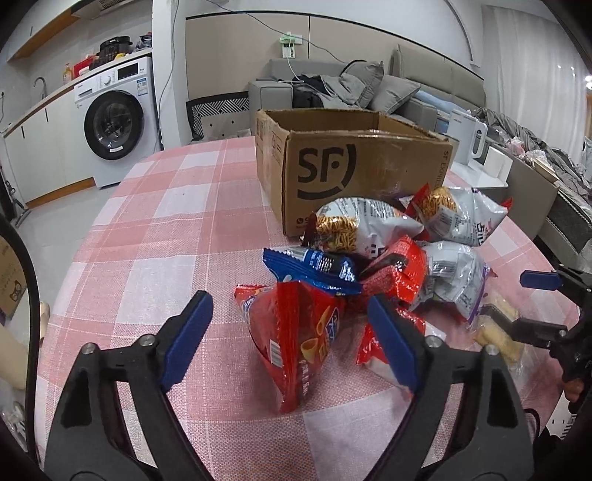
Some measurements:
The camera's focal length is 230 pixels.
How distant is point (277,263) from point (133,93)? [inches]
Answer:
78.5 inches
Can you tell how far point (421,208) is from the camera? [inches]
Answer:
7.9 inches
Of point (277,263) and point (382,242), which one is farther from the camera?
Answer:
point (382,242)
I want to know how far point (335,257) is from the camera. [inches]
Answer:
7.3 inches
